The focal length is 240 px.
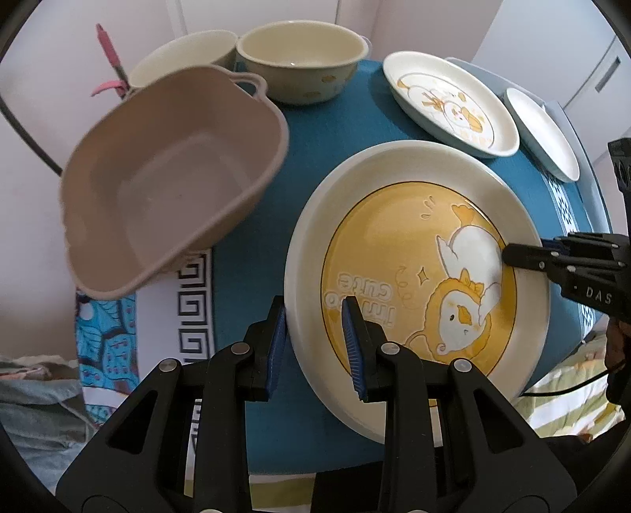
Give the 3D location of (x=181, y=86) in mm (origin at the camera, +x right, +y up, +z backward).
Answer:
(-100, 121, -127)

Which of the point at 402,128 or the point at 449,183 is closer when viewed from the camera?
the point at 449,183

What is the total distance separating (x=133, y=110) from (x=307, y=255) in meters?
0.164

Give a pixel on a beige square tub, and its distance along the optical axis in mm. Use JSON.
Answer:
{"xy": [170, 177], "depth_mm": 158}

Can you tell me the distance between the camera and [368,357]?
7.2 centimetres

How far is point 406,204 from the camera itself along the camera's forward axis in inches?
5.77

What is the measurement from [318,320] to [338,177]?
73 mm

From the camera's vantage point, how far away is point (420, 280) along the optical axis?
13.6 cm

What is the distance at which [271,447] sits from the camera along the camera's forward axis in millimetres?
115

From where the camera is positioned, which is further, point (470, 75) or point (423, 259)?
point (470, 75)

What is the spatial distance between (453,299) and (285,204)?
0.129 m

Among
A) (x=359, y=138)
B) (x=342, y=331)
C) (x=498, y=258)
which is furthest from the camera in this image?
(x=359, y=138)

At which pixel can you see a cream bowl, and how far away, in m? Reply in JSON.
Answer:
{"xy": [299, 59], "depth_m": 0.202}

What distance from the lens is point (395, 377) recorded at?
60 millimetres

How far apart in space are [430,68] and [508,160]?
14.6cm

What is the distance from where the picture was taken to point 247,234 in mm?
157

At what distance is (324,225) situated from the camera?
12.3 cm

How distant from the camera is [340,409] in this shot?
92mm

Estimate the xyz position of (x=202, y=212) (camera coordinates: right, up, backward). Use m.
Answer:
(-0.078, 0.026, -0.152)
